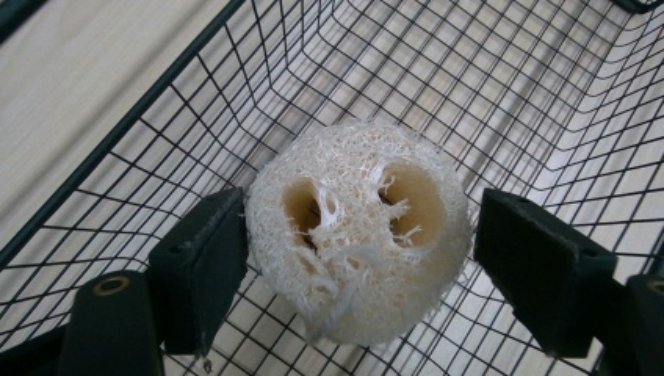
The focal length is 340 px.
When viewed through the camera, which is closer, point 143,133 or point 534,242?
point 534,242

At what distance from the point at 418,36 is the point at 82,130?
185 millimetres

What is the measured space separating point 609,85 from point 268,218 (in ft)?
0.739

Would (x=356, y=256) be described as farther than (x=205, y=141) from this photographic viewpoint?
No

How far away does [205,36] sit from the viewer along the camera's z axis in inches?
4.02

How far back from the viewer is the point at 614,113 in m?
0.196

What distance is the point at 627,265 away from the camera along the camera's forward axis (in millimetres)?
181

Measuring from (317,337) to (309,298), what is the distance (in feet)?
0.033

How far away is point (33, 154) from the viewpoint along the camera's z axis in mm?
165

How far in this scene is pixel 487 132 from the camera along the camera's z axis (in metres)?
0.187

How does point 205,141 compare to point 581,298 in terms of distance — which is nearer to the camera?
point 581,298

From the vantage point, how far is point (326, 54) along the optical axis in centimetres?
18.5

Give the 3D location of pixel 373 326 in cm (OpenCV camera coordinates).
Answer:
(1.0, 3.4, 8.3)

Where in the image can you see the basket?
(155,101)

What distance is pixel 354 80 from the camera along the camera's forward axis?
7.25 inches

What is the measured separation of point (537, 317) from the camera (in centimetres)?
7.3

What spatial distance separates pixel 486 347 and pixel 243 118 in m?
0.166

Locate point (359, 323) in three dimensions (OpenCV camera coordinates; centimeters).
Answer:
(0.7, 3.3, 8.3)
